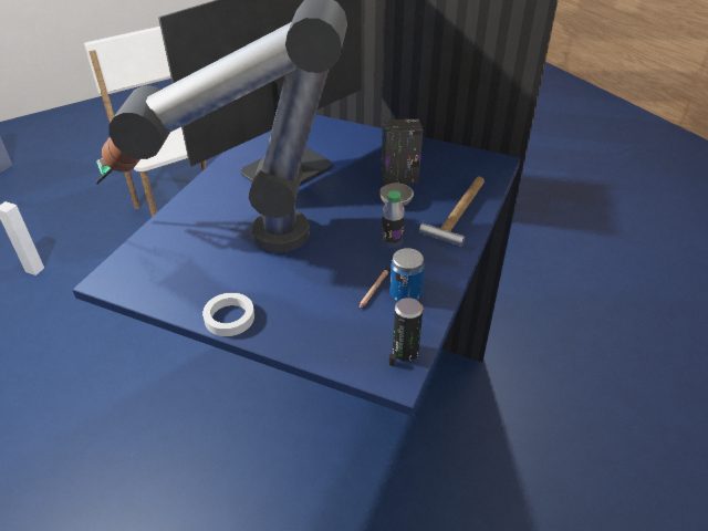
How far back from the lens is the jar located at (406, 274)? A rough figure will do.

1.3 metres.

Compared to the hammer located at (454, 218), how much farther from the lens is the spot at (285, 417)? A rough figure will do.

0.7 metres.

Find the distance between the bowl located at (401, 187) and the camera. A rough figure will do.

1.7 metres.

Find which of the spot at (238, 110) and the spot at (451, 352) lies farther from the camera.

The spot at (451, 352).

